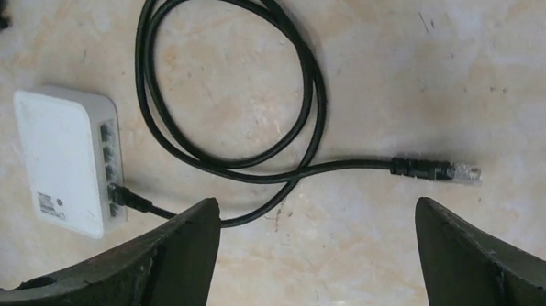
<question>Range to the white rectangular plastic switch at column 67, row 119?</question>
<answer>26.0 centimetres</answer>
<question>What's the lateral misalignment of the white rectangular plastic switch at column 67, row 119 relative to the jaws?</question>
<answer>left: 16.9 centimetres</answer>
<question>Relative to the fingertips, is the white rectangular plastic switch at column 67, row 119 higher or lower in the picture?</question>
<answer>higher</answer>
